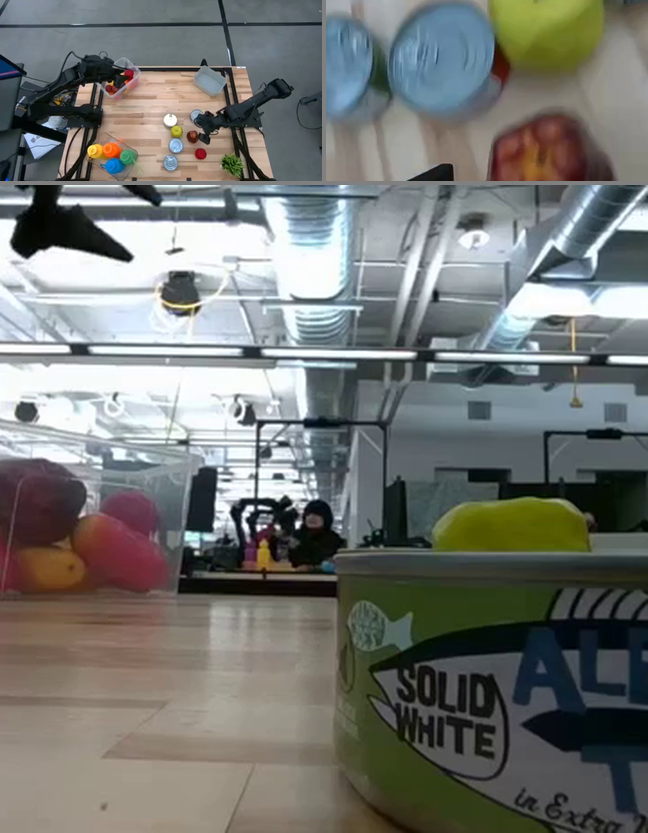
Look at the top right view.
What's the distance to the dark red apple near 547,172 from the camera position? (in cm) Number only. 13.2
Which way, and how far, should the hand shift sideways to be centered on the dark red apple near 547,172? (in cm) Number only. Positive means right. -0.4
